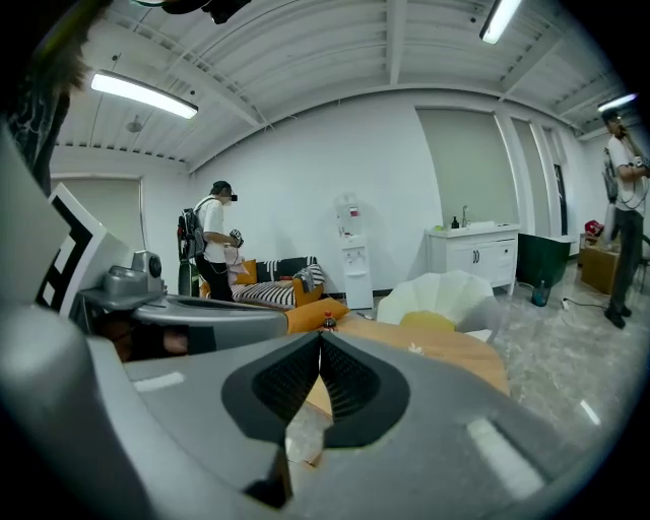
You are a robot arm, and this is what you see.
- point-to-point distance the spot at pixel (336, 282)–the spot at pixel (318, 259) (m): 0.39
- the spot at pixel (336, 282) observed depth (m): 2.01
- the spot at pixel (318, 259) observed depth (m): 2.02
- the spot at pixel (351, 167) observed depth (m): 1.69
